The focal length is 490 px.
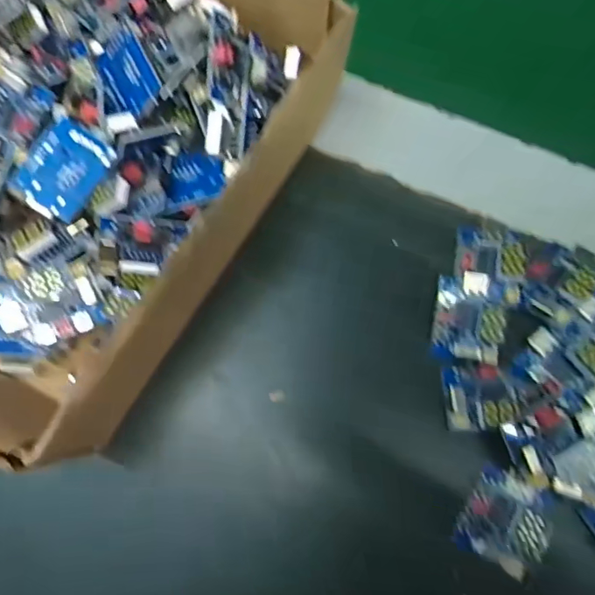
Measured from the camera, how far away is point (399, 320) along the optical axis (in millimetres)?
182

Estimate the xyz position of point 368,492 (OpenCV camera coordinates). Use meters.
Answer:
(0.027, 0.073, 0.185)

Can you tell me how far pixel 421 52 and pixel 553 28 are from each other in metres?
0.140

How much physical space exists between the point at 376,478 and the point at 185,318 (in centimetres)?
9.2

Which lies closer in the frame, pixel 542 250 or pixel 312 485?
pixel 542 250

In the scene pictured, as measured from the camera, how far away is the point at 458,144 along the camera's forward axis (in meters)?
0.393

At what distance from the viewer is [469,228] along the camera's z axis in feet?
0.596

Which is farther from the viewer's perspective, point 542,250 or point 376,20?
point 376,20

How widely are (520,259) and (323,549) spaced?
0.134 meters

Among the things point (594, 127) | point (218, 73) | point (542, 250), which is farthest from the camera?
point (594, 127)

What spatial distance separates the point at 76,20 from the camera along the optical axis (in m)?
0.176

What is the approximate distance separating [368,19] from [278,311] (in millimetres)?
482

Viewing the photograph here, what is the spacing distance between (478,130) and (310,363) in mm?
270

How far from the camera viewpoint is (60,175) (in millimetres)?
156

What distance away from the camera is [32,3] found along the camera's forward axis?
174 mm

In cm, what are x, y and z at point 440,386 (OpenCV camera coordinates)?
(4.8, 3.0, 16.7)

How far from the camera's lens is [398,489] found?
0.176m

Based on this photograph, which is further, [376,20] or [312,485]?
[376,20]

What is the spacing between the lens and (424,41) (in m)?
0.499

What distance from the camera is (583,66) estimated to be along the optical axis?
13.30 inches

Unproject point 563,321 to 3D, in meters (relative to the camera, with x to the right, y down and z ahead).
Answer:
(0.087, 0.008, 0.161)

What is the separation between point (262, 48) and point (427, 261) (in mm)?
90

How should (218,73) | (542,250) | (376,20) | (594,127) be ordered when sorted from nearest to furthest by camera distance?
(218,73) → (542,250) → (594,127) → (376,20)
